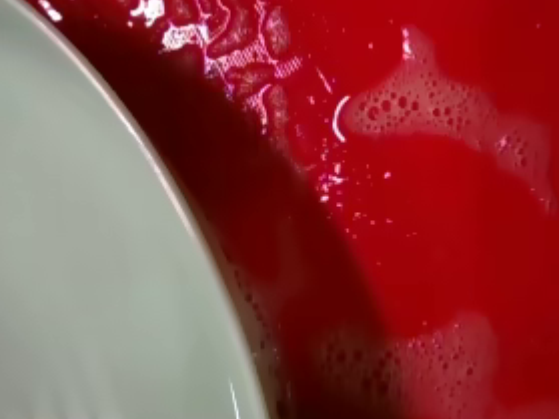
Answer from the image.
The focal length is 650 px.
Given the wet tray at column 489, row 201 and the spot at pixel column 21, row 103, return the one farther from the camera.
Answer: The spot at pixel column 21, row 103.
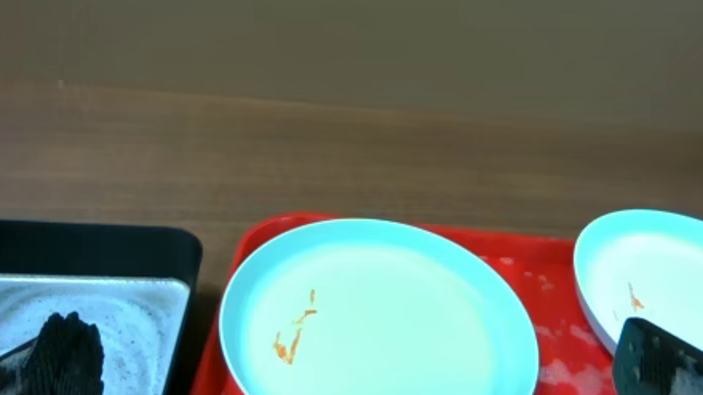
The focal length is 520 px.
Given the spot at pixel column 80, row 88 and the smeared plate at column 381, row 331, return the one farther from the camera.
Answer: The spot at pixel column 80, row 88.
